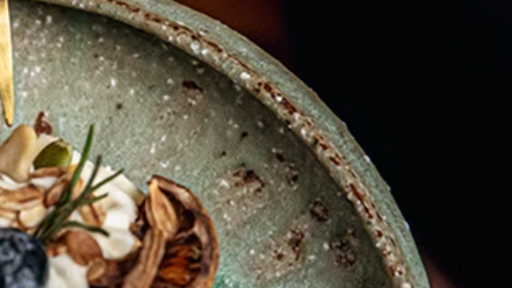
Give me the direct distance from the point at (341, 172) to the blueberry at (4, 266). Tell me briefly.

3.4 inches or so.

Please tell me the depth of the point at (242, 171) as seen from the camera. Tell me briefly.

19.6 inches from the camera.

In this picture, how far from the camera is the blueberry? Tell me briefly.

Around 17.2 inches.

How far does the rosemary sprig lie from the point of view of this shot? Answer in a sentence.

It's about 17.6 inches away.

